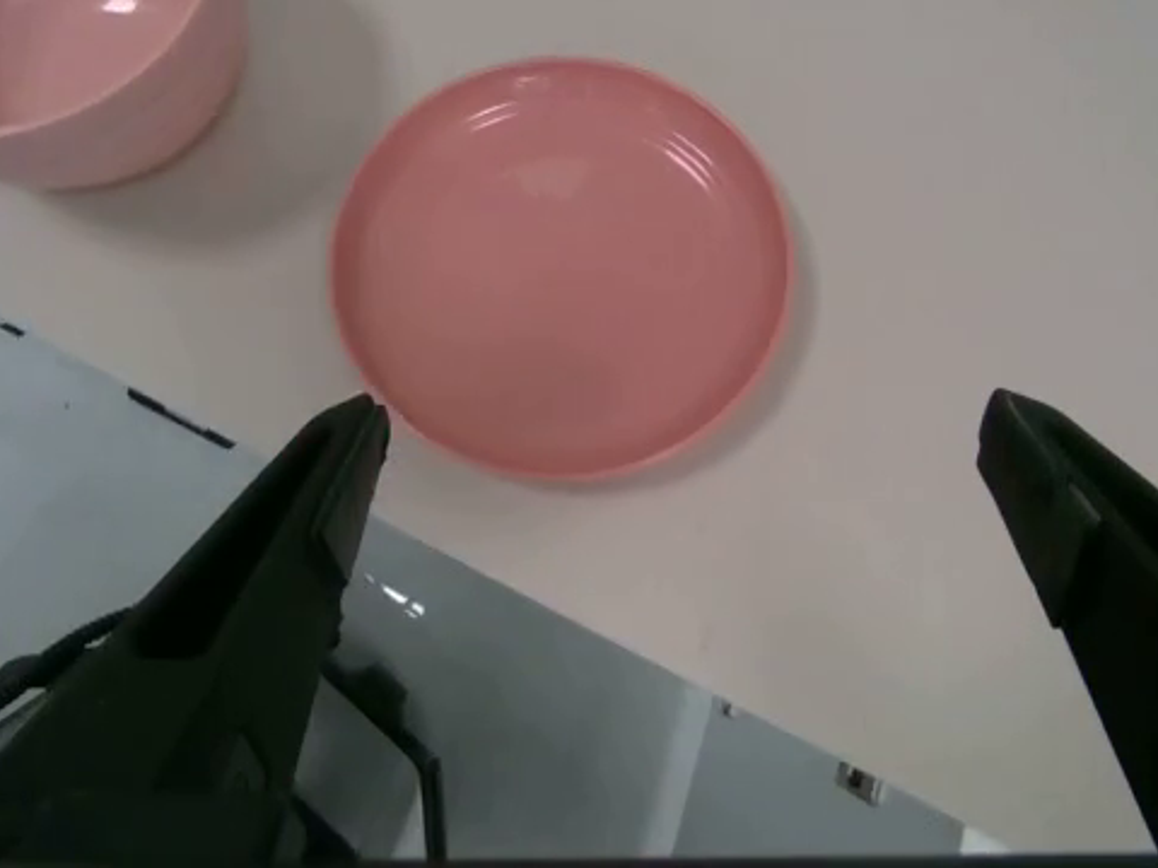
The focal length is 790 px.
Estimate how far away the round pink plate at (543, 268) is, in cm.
29.3
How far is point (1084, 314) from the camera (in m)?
0.308
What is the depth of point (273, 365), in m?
0.301
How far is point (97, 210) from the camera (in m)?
0.316
